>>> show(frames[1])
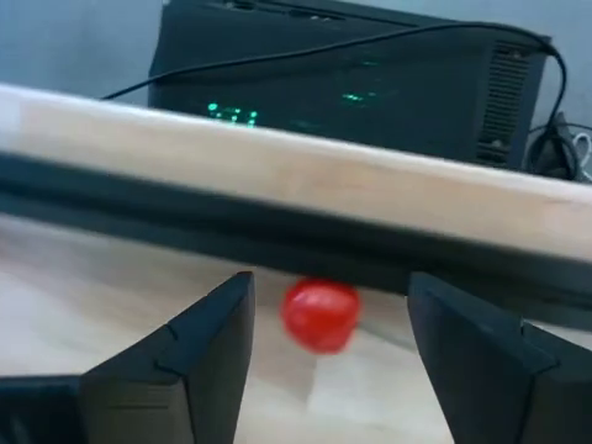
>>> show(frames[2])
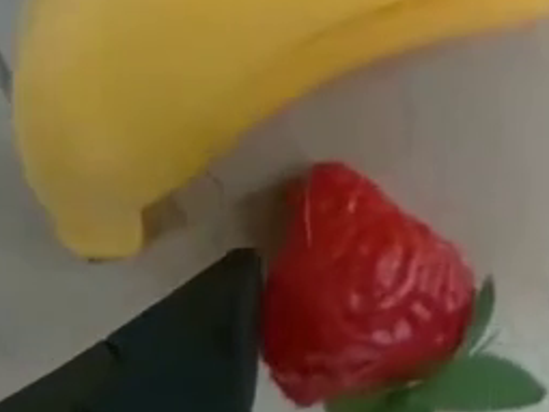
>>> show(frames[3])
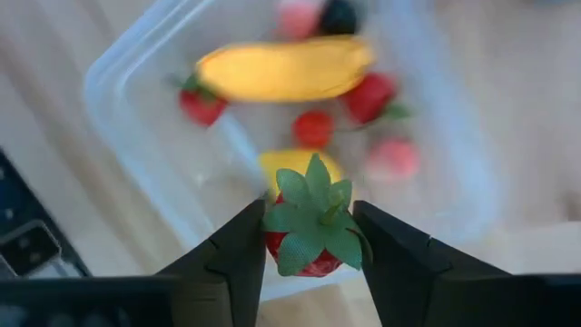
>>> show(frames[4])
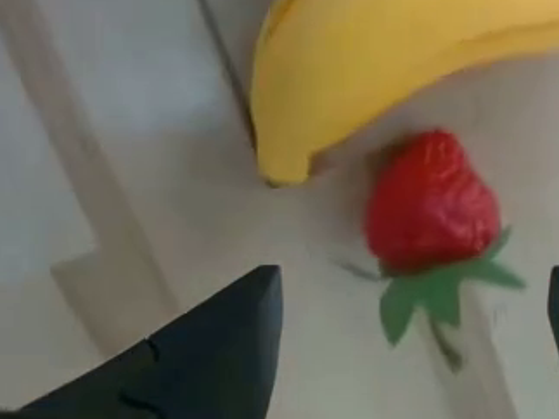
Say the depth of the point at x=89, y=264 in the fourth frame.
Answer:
151 mm
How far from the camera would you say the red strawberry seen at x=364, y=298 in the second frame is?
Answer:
92 mm
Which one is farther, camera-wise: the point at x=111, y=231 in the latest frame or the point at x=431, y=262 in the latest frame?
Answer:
the point at x=111, y=231 in the latest frame
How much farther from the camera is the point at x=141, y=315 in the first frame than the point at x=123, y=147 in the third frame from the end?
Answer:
60 mm
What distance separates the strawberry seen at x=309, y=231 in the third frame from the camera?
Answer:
86 mm
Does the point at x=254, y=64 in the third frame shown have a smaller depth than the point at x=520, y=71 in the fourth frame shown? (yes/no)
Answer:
no
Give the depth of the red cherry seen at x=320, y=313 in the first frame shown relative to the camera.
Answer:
127 mm
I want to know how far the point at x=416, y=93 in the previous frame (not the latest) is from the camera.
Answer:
187 mm
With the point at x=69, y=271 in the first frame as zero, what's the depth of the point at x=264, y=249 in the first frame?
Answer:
-26 mm
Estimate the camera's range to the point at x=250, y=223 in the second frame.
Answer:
117 mm
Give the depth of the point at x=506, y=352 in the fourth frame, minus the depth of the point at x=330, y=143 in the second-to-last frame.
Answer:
-56 mm
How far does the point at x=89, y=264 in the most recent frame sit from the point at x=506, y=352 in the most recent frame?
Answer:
116 mm
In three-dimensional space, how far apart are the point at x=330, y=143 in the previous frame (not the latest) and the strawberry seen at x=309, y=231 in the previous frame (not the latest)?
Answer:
134 mm
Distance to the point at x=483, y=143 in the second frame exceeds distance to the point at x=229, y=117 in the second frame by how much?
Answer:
22 mm
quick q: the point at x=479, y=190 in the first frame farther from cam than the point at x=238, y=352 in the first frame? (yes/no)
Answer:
yes
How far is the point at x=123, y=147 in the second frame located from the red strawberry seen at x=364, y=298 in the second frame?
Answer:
37 mm
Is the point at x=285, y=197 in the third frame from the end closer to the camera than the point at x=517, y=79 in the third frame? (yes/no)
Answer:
yes
